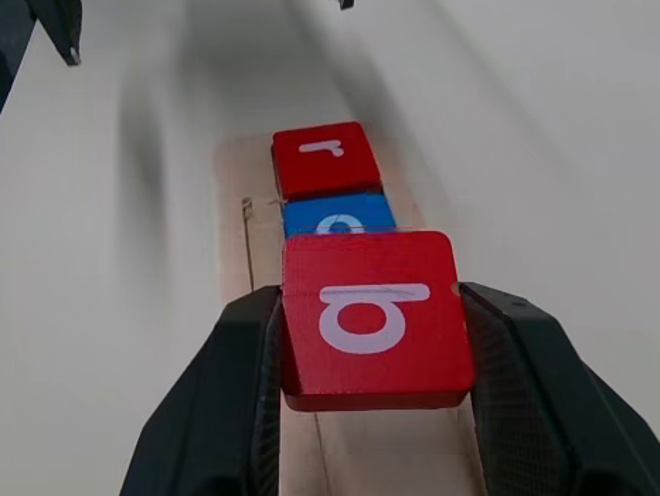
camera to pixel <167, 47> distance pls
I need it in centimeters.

25.5 cm, roughly.

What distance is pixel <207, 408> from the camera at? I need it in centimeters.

The camera is 6.6 cm from pixel <207, 408>.

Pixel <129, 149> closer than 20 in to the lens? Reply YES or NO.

YES

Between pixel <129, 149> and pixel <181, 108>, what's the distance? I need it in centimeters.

2.9 cm

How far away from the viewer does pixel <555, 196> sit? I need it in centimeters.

18.7 cm, roughly.

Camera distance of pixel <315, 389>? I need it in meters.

Estimated at 0.085 m.

